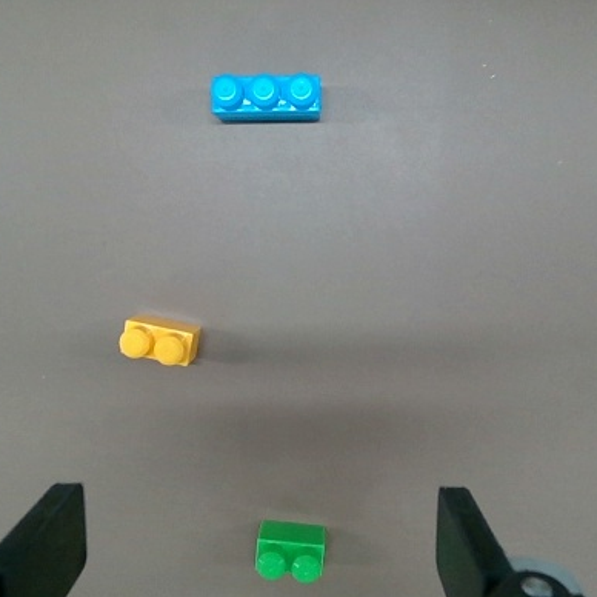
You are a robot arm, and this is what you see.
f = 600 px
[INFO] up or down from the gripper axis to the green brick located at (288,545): down
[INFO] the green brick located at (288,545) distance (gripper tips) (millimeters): 428
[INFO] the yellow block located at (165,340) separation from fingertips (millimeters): 376
